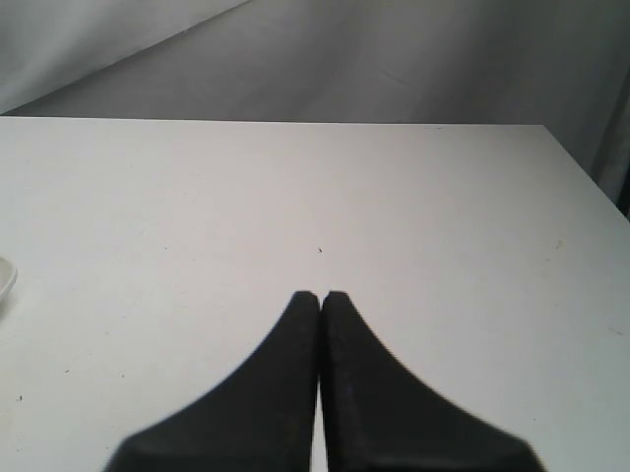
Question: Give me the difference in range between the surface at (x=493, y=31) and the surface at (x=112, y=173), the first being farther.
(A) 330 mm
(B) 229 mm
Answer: B

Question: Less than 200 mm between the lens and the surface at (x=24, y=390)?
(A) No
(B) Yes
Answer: A

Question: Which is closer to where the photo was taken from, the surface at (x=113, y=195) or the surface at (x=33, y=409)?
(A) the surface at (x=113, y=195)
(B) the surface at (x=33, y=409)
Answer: B

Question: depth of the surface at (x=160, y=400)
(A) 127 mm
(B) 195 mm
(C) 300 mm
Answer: C

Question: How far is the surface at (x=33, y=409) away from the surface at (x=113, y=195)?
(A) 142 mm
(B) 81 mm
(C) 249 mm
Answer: C

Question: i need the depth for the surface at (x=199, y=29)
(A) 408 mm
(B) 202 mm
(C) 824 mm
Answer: C

